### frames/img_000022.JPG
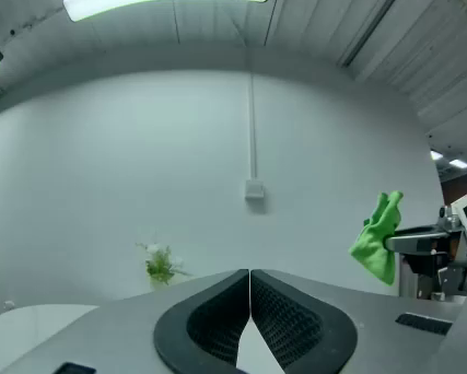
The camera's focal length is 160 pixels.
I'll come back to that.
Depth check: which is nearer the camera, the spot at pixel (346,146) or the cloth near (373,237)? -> the cloth near (373,237)
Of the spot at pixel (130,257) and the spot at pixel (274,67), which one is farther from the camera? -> the spot at pixel (274,67)
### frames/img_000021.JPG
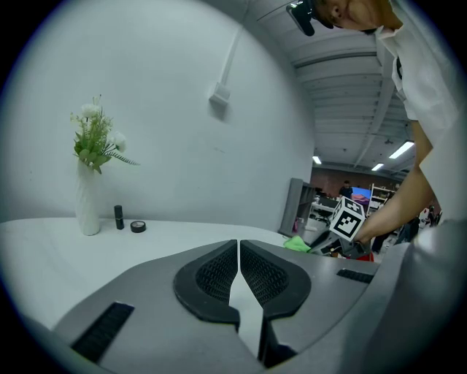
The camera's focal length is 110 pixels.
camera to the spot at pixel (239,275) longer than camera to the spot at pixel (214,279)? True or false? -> true
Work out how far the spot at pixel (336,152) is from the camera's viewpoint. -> about 113.9 inches
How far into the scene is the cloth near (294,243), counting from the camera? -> about 12.3 inches
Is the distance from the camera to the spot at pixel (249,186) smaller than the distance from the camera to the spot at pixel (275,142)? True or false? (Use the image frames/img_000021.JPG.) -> true
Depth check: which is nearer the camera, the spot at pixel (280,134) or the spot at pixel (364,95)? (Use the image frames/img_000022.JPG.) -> the spot at pixel (280,134)
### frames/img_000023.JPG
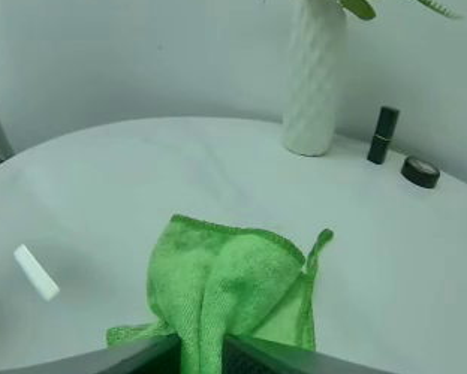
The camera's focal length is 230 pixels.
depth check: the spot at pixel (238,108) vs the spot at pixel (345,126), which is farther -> the spot at pixel (238,108)
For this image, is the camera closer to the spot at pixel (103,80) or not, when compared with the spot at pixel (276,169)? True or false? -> false
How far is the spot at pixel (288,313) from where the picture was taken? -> about 4.7 inches
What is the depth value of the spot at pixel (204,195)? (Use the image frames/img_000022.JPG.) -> about 31.0 inches
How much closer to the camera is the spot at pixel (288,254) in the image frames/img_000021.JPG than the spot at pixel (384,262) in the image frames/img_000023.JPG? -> 3.2 inches
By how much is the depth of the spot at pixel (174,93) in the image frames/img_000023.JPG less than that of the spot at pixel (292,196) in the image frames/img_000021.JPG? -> 24.1 inches
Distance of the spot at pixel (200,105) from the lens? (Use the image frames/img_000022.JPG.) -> about 35.9 inches
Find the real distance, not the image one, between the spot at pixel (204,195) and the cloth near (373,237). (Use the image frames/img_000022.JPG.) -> about 26.6 inches
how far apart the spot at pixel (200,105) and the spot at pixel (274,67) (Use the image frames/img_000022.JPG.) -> about 25.7 inches
